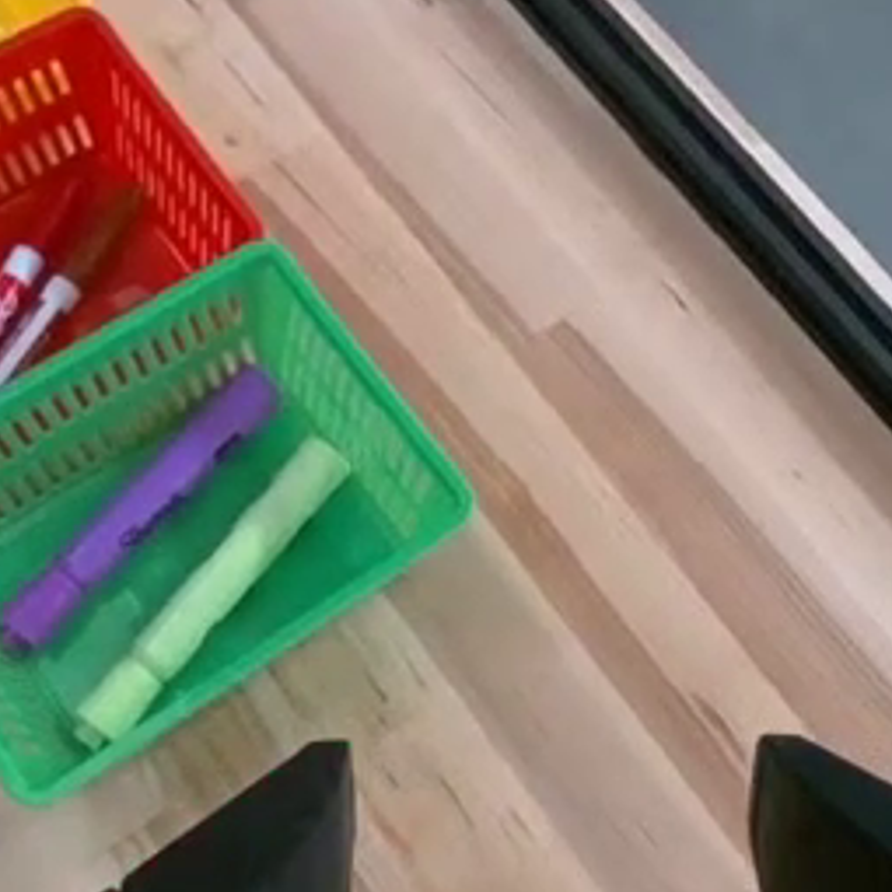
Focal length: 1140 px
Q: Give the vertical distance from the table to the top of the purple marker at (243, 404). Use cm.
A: 2.0
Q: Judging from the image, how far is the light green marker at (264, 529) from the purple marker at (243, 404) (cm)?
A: 4.6
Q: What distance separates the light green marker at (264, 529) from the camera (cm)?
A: 36.4
